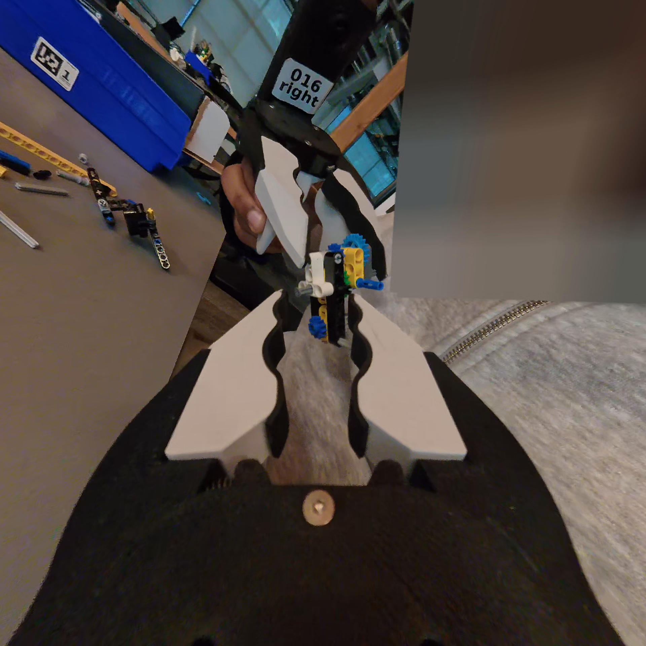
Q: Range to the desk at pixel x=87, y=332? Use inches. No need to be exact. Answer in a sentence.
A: The z-distance from the camera to the desk at pixel x=87, y=332 is 7 in.
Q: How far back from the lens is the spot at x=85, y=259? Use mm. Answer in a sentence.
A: The distance between the lens and the spot at x=85, y=259 is 208 mm.
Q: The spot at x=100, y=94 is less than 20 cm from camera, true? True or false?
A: False.
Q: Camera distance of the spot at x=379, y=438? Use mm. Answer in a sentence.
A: The spot at x=379, y=438 lies at roughly 69 mm from the camera.
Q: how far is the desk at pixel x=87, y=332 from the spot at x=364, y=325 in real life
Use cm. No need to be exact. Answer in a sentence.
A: The distance of the spot at x=364, y=325 from the desk at pixel x=87, y=332 is about 18 cm.
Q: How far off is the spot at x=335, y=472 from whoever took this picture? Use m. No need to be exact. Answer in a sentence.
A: The distance between the lens and the spot at x=335, y=472 is 0.14 m.
